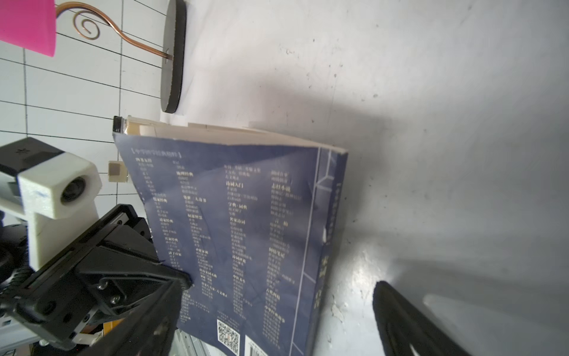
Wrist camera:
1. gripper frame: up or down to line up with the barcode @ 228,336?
down
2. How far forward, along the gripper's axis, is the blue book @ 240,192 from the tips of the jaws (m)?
0.031 m
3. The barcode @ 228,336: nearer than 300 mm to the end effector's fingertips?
yep
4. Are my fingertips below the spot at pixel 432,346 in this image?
nope
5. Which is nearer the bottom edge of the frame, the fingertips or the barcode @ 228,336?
the barcode @ 228,336
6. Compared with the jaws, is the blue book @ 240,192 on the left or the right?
left
